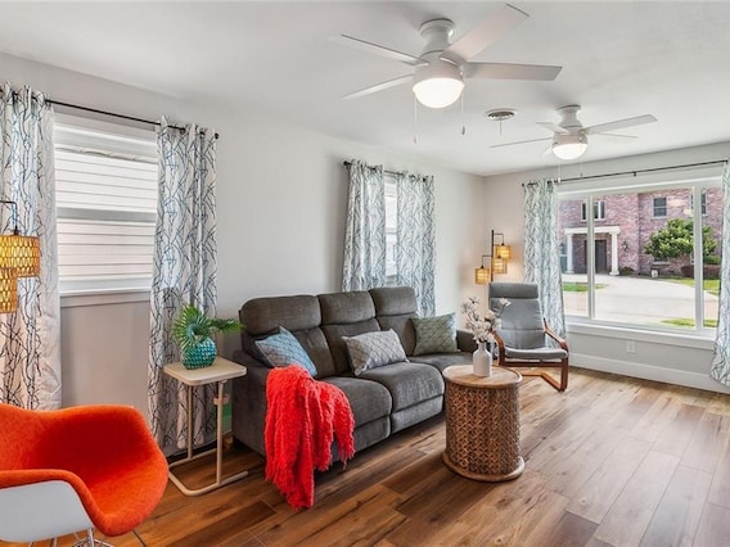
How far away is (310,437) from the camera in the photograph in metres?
2.30

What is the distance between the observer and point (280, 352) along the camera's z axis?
285cm

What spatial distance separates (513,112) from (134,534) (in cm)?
352

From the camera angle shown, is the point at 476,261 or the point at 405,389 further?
the point at 476,261

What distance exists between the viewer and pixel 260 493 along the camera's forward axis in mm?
2452

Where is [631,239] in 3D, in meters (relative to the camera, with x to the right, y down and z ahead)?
(3.10, -0.39, 4.76)

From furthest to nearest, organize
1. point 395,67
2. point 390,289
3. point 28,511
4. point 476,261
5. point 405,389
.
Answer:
point 476,261 > point 390,289 > point 405,389 > point 395,67 > point 28,511

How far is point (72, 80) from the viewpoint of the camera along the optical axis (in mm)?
2604

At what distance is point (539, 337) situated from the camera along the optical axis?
453 cm

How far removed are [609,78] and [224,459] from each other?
3.53 m

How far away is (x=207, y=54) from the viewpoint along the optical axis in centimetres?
236

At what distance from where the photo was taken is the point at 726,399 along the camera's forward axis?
3810 mm

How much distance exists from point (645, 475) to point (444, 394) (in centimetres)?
139

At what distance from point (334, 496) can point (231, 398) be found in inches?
42.5

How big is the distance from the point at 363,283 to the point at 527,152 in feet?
7.37

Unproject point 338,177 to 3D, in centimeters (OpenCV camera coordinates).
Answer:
(-25, -91, 404)

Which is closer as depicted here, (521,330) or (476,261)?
(521,330)

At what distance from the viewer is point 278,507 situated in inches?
90.7

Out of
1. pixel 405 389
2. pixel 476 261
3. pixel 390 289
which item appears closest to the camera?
pixel 405 389

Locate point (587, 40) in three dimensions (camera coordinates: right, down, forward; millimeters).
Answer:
(1142, -1191, 2105)

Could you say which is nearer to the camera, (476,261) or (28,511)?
(28,511)

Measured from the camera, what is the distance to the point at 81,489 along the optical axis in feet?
4.67

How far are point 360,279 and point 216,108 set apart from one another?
187cm
